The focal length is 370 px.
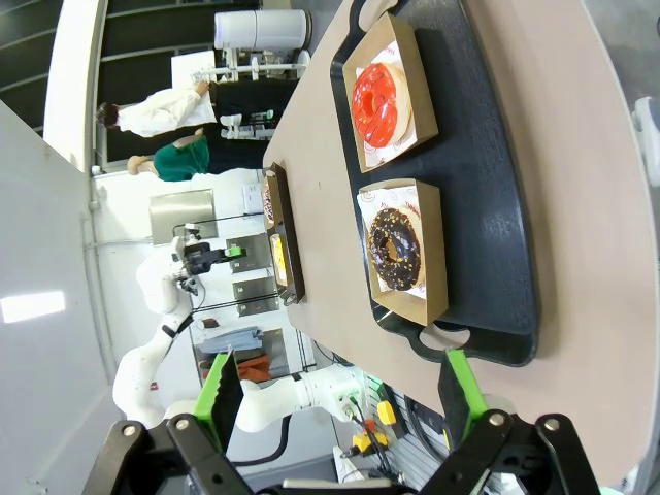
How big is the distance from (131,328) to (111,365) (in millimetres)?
516

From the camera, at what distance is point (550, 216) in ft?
0.779

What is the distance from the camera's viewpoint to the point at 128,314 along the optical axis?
382.8cm

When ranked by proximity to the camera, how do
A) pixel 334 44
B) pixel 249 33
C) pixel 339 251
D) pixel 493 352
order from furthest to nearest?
pixel 249 33, pixel 339 251, pixel 334 44, pixel 493 352

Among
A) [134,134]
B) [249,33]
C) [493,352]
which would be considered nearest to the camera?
[493,352]

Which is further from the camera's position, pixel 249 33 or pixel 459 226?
pixel 249 33

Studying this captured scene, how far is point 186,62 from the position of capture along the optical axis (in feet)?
9.473

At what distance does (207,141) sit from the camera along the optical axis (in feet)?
8.944

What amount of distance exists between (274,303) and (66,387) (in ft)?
8.221

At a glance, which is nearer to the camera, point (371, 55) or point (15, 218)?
point (371, 55)

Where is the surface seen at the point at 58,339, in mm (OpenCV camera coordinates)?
(-2309, 701, 2471)

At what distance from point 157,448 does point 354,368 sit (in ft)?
3.438

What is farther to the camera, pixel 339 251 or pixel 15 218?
pixel 15 218

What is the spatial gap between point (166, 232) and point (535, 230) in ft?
14.068

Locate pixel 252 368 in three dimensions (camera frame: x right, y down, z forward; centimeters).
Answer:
(-98.0, 133.5, 422.4)

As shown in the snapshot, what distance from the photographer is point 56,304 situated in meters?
2.559

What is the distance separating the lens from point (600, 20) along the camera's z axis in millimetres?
155

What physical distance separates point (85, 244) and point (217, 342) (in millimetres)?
1879

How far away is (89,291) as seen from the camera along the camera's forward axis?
334.7 centimetres

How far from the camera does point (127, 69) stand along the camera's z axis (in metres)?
3.513

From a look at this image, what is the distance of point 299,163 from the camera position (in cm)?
80.3

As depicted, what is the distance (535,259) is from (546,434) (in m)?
0.206

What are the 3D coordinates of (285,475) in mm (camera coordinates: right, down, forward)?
(-611, 2697, 4024)
